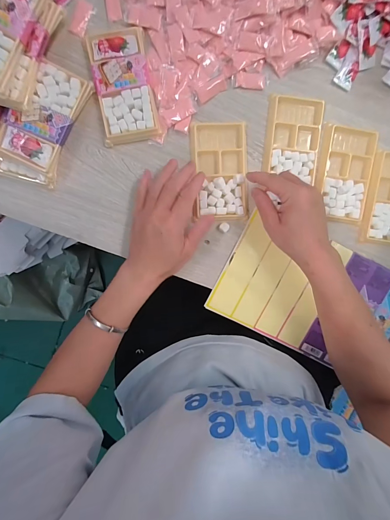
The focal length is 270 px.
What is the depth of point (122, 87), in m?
0.340
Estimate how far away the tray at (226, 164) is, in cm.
37.3
